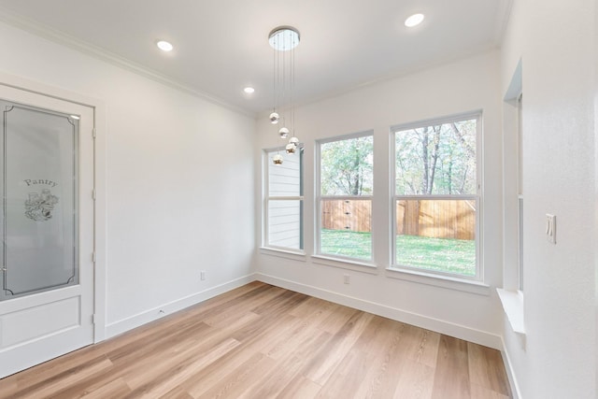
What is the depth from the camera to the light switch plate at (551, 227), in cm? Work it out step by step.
Edges: (550, 214), (550, 242)
Actual size across the line of sight ≈ 12.3 cm
Size in pixels = 242 - 214 = 28 px
Focal length ≈ 240 px
Distance = focal length × actual size / size in pixels = 240 × 12.3 / 28 = 105.4 cm
